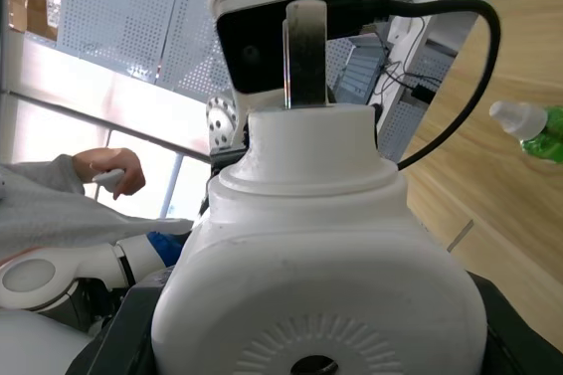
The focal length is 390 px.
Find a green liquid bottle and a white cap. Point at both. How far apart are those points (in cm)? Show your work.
Green liquid bottle: pixel (551, 132), depth ≈ 32.4 cm
White cap: pixel (522, 119), depth ≈ 32.3 cm
Offset in the image plane ≈ 2.7 cm
Depth offset = 32.4 - 32.3 = 0.1 cm
Straight-line distance = sqrt(offset in the image plane^2 + depth offset^2) = sqrt(2.7^2 + 0.1^2) = 2.7 cm
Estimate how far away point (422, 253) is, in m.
0.060
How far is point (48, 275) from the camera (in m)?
0.305
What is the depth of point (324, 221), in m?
0.063
